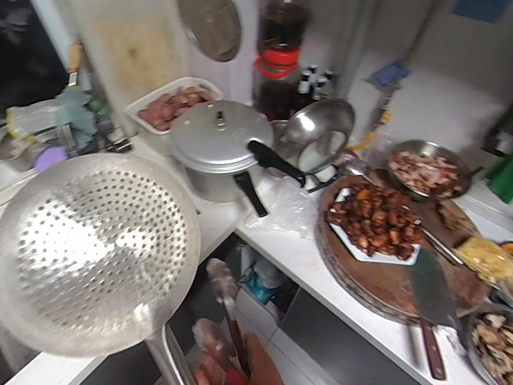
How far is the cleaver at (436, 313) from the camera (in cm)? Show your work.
Edges: (417, 255), (446, 379)
Actual size ~ 31.2 cm
Size in the image = sqrt((446 - 417)**2 + (379 - 255)**2) = 127 px
Focal length ~ 270 px
Distance = focal length * actual size / size in the image = 270 * 31.2 / 127 = 66.3 cm
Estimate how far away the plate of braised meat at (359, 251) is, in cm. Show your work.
Edges: (334, 200), (414, 264)
Actual size ~ 28.5 cm
Size in the image = sqrt((414 - 334)**2 + (264 - 200)**2) = 102 px
Distance = focal length * actual size / size in the image = 270 * 28.5 / 102 = 75.4 cm
